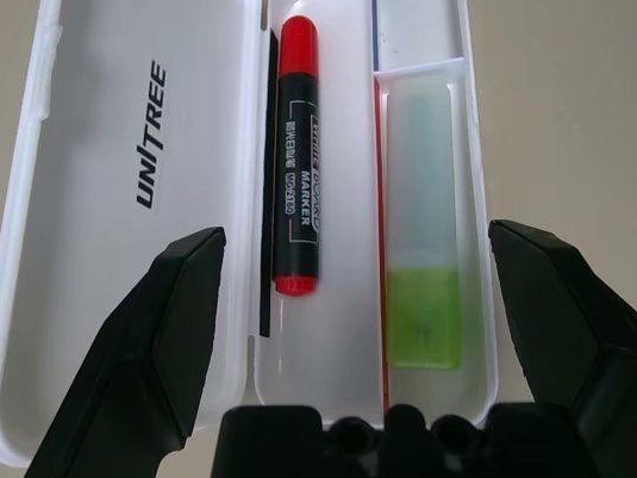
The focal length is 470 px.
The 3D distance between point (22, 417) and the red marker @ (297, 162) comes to 12.2 cm.
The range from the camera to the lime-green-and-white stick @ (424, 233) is 17.8 cm.
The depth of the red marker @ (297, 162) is 18.9 cm.
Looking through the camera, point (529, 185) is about 17.6 cm away.
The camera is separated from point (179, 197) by 17.0 cm.
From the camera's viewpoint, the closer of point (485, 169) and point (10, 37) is point (485, 169).
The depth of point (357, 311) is 17.9 cm.
